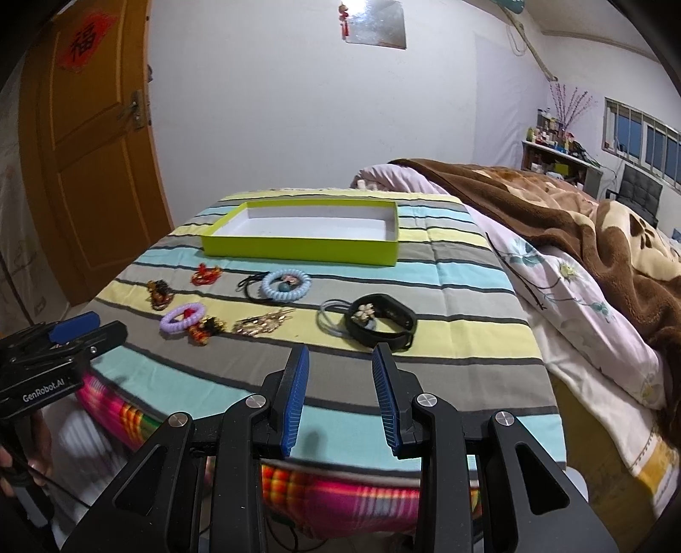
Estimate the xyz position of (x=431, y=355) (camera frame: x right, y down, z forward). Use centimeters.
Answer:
(7.7, 5.8, 20.2)

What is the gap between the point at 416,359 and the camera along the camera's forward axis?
0.20 meters

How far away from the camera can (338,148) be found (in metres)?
1.35

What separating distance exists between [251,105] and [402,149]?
3.078ft

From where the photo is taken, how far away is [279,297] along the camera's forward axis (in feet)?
0.86

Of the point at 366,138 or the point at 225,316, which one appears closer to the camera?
the point at 225,316

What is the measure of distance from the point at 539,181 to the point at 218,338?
137.8 cm

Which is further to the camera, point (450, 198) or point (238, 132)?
point (238, 132)

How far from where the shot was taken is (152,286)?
26.5cm

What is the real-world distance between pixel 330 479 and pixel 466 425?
0.10m

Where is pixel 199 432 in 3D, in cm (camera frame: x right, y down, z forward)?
(-4.4, 4.6, 6.4)

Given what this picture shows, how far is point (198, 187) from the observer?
124.2cm

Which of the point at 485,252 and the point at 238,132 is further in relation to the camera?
the point at 238,132

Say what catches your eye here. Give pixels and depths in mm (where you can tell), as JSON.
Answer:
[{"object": "purple coil band", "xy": [183, 318]}, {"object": "black wristband", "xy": [381, 321], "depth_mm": 239}, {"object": "empty green box", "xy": [298, 249], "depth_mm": 322}, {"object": "blue coil band", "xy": [285, 286]}, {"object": "brown blanket", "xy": [575, 213]}]

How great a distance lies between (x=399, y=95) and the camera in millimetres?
1243

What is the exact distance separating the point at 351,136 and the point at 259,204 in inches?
45.25

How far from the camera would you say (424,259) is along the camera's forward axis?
1.061 feet

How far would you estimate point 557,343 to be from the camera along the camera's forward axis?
328 millimetres
